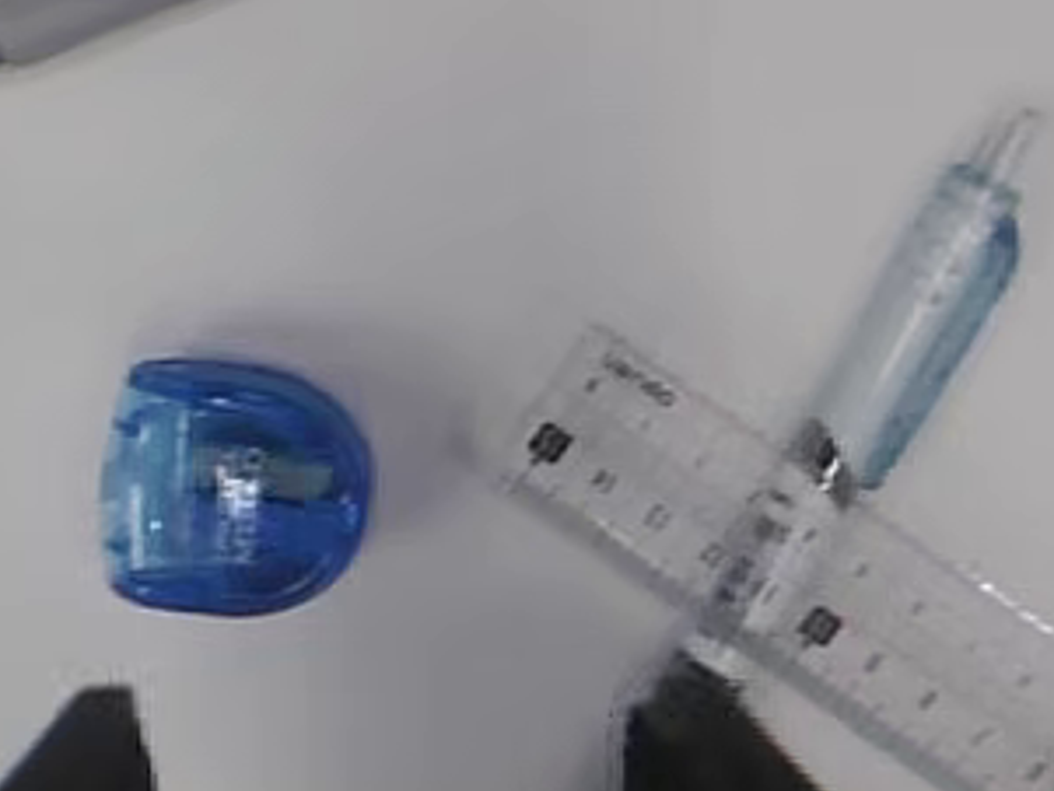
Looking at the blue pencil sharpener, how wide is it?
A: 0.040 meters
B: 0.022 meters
A
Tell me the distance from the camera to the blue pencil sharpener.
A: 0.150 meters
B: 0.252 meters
B
